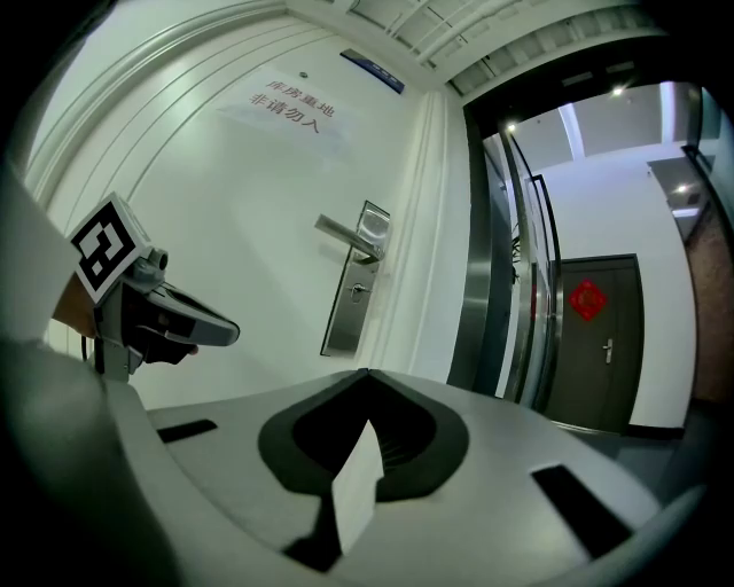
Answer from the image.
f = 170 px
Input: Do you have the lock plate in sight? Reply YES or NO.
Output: YES
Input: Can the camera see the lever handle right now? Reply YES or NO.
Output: YES
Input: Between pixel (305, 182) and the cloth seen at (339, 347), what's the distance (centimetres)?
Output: Not in frame
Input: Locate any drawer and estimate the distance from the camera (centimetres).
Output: Not visible
